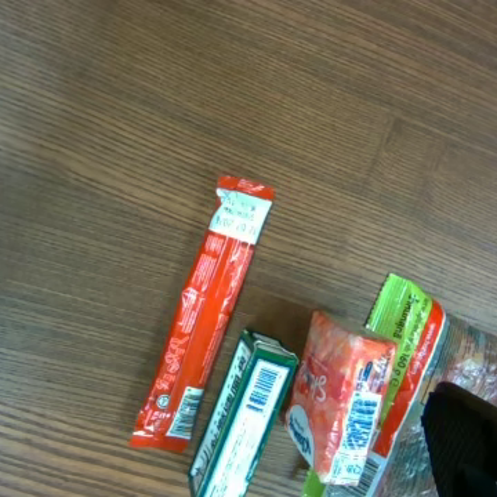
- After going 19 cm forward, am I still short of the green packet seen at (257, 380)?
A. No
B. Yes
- A. No
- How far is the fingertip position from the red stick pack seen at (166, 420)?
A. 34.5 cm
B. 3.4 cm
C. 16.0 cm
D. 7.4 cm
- C. 16.0 cm
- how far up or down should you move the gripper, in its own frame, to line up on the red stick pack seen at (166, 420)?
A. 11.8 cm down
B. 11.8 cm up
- A. 11.8 cm down
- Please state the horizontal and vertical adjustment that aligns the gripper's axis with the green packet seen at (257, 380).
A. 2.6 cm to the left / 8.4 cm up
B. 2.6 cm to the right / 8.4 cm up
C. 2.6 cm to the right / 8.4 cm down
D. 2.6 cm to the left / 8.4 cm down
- C. 2.6 cm to the right / 8.4 cm down
